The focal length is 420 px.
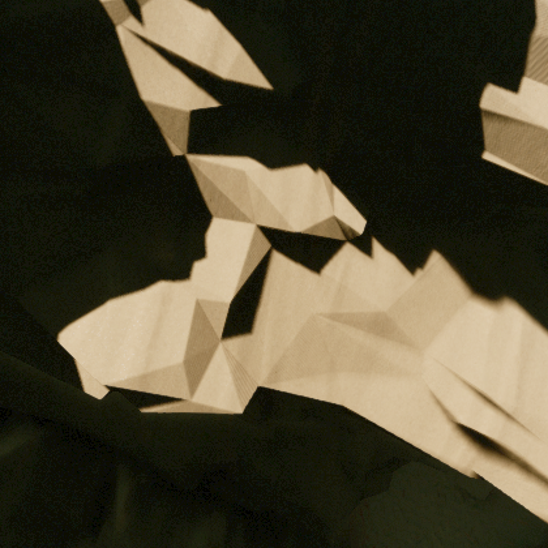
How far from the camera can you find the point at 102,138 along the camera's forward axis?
423 cm

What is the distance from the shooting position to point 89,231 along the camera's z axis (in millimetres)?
4767

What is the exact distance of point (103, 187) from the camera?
4.69m

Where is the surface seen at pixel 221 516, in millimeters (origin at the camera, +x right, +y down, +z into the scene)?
(-1239, 5914, 10697)

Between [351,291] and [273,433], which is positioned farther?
[273,433]

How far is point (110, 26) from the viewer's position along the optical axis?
4.12 meters

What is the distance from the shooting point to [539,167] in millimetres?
4011

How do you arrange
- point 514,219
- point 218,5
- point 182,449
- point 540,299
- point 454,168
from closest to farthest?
1. point 218,5
2. point 454,168
3. point 514,219
4. point 540,299
5. point 182,449

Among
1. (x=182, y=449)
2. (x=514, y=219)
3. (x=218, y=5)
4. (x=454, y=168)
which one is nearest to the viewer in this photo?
(x=218, y=5)

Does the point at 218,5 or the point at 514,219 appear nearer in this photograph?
the point at 218,5

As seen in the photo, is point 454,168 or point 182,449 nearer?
point 454,168

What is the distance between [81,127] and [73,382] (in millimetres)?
2678

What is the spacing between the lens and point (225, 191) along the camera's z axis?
472 centimetres

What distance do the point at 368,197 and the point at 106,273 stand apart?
3141 millimetres

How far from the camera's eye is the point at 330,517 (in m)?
9.83

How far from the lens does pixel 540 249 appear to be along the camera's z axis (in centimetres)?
555

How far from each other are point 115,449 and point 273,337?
661 centimetres

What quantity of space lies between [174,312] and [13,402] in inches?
235

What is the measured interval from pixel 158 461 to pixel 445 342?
6816 millimetres

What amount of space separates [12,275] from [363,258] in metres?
3.90

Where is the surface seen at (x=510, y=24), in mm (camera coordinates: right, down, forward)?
(2234, -2357, 3643)

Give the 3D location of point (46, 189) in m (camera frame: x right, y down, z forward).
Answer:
(-2.37, -0.90, 4.60)

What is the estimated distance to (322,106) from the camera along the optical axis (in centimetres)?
470
